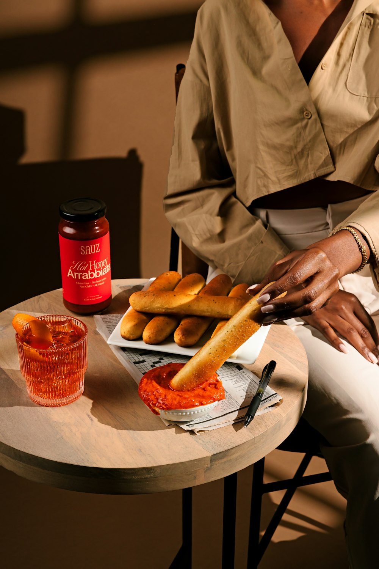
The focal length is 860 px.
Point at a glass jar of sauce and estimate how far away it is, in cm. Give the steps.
Pixel: (85, 255)
Edge pixels: (82, 198), (88, 313)
Apparent size = sqrt((88 - 82)^2 + (313 - 198)^2) = 115 px
Actual size ≈ 17.1 cm
Distance = focal length * actual size / apparent size = 860 * 17.1 / 115 = 127.9 cm
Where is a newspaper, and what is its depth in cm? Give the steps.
Pixel: (228, 375)
Edge pixels: (97, 329), (267, 411)
Apparent size = sqrt((267 - 97)^2 + (411 - 329)^2) = 189 px
Actual size ≈ 26.3 cm
Distance = focal length * actual size / apparent size = 860 * 26.3 / 189 = 119.7 cm
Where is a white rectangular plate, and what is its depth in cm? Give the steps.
Pixel: (172, 347)
Edge pixels: (108, 338), (260, 348)
Apparent size = sqrt((260 - 108)^2 + (348 - 338)^2) = 152 px
Actual size ≈ 22.0 cm
Distance = focal length * actual size / apparent size = 860 * 22.0 / 152 = 124.5 cm
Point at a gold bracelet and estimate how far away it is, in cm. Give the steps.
Pixel: (359, 245)
Edge pixels: (346, 226), (365, 266)
Apparent size = sqrt((365 - 346)^2 + (266 - 226)^2) = 44 px
Actual size ≈ 6.8 cm
Distance = focal length * actual size / apparent size = 860 * 6.8 / 44 = 132.9 cm
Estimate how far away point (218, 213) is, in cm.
155.3
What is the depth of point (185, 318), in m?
1.27
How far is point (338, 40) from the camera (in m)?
1.45
